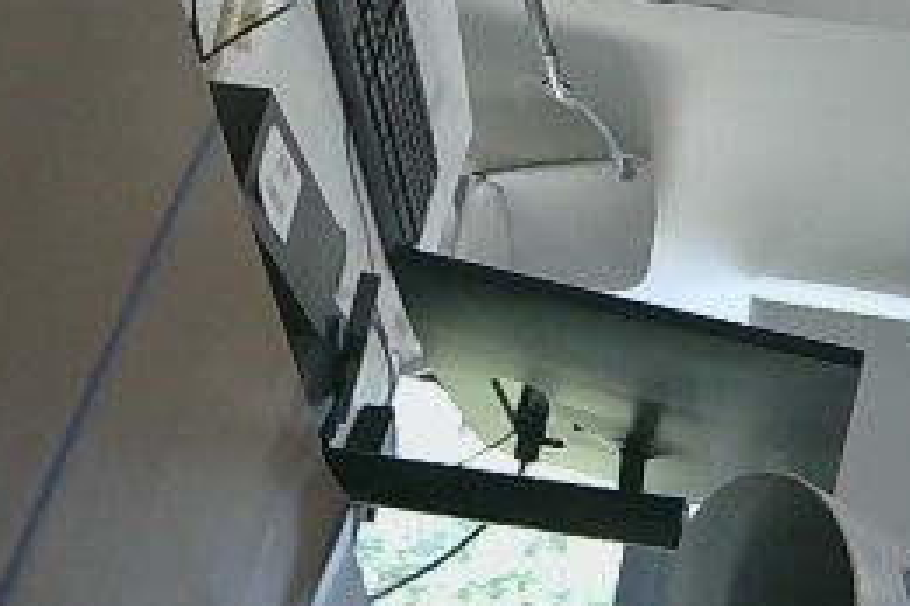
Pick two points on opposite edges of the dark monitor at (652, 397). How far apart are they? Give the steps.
Actual size ≈ 31.2 cm
Endpoints: (423, 345), (843, 441)
Size in pixels = √((843 − 423)² + (441 − 345)²) = 431 px
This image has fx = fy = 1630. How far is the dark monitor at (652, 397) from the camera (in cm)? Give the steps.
Depth = focal length × actual size ÷ size in pixels = 1630 × 31.2 ÷ 431 = 118.0 cm
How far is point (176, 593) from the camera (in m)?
0.87
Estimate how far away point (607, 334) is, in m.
1.09
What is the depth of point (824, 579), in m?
0.56
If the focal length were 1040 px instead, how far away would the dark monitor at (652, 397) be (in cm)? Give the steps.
Depth = focal length × actual size ÷ size in pixels = 1040 × 31.2 ÷ 431 = 75.3 cm
